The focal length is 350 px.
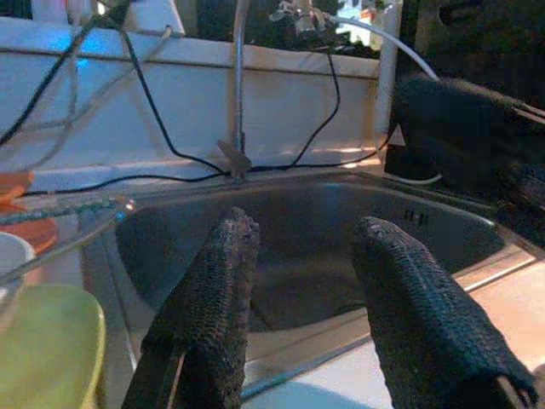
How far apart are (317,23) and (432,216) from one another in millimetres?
329

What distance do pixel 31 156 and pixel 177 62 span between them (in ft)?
0.818

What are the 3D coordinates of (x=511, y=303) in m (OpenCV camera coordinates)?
(0.186, 0.078, 0.265)

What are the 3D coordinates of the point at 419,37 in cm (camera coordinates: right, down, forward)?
(25.5, -29.3, 59.2)

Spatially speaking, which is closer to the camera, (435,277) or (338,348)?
(435,277)

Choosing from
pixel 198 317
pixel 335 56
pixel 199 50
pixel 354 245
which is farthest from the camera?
pixel 335 56

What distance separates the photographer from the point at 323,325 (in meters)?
0.221

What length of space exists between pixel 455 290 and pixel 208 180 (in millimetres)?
553

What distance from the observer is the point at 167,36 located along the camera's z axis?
0.484m

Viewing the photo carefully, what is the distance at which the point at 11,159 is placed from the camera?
18.35 inches

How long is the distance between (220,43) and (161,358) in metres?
0.567

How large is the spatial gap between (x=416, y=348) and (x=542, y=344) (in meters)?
0.225

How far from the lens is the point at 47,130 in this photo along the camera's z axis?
1.561 ft

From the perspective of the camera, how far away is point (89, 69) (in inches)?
18.74

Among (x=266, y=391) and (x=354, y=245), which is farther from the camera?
(x=266, y=391)

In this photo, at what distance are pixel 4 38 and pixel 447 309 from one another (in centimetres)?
54.8

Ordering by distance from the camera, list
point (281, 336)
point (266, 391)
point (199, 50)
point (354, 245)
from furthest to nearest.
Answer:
point (199, 50) > point (281, 336) > point (266, 391) > point (354, 245)

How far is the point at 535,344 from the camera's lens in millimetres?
219

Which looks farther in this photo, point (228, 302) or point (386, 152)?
point (386, 152)

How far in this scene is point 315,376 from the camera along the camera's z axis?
18.2 cm

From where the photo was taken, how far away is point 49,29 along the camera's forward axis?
0.431m

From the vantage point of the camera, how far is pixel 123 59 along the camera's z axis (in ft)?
1.603

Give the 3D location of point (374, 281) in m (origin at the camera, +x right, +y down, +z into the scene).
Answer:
(0.024, 0.019, 0.083)
